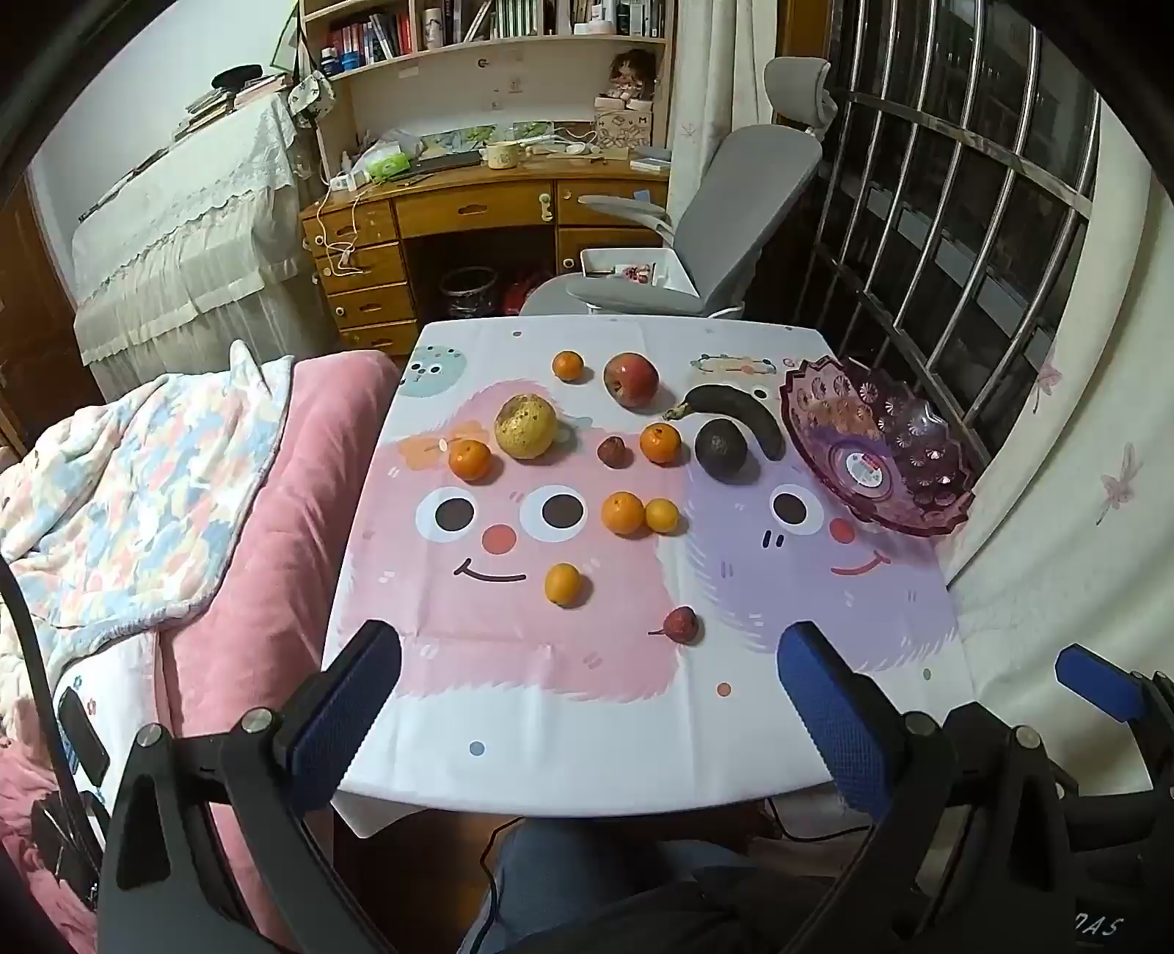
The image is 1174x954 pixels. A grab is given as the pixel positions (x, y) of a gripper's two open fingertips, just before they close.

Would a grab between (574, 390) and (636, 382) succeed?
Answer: No

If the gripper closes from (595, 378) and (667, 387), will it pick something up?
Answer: Yes

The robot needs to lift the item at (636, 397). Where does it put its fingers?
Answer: [[600, 387], [661, 379]]

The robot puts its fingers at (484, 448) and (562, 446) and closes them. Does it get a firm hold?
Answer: No

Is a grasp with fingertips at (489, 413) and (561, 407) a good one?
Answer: No

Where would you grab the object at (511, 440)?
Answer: [[486, 437], [566, 425]]

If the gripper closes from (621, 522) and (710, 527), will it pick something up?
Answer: No

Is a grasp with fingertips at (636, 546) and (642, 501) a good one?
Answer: Yes

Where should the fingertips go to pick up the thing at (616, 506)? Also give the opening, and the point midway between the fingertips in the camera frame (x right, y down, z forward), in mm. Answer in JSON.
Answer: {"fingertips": [[594, 519], [684, 522]], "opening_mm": 90, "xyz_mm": [54, 22, 442]}

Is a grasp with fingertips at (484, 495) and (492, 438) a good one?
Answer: No

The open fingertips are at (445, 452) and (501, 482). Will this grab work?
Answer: Yes

